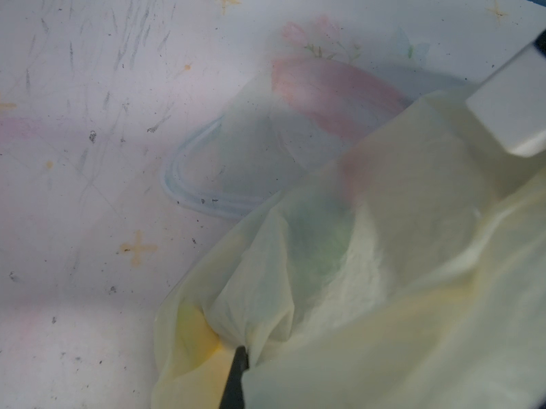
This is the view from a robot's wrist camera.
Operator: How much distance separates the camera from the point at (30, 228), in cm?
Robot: 13.4 cm
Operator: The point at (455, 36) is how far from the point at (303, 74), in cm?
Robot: 19.9 cm
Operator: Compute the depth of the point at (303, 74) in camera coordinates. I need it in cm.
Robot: 22.4 cm
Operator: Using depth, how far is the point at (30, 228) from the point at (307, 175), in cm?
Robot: 20.4 cm
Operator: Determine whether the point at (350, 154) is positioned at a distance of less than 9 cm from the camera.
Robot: no
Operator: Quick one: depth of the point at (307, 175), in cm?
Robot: 20.2 cm
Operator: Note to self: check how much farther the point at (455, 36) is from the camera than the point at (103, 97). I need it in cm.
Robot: 13.0 cm
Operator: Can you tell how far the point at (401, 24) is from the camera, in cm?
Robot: 27.4 cm
